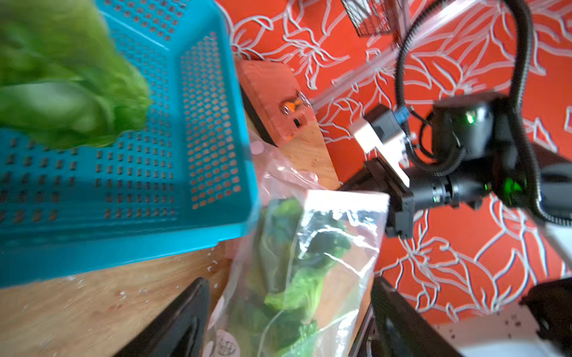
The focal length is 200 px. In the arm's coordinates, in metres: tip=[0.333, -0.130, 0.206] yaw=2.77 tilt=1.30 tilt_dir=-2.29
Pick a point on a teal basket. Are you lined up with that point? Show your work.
Teal basket: pixel (153, 196)
Where the gripper would land, going straight down: (134, 313)
Gap right in the image ≈ -0.028 m (as if seen from straight overhead; perspective puts the point's pixel right of the landing spot)
Gap up in the image ≈ 0.108 m
Image right, in the arm's axes = (cos(yaw), sin(yaw)) = (cos(2.77), sin(2.77)) = (-0.932, 0.363)
Image up, in the arm's axes = (-sin(yaw), cos(yaw)) = (-0.363, -0.932)
Move = gap right × image right + gap up × image up = -0.028 × (-0.932, 0.363) + 0.108 × (-0.363, -0.932) = (-0.013, -0.111) m
Goal = tip + move = (0.333, -0.130) + (-0.013, -0.111) = (0.320, -0.241) m
Distance to move = √((-0.013)² + (-0.111)²) = 0.112 m
Lined up (within 0.02 m)? 0.112 ≥ 0.02, so no
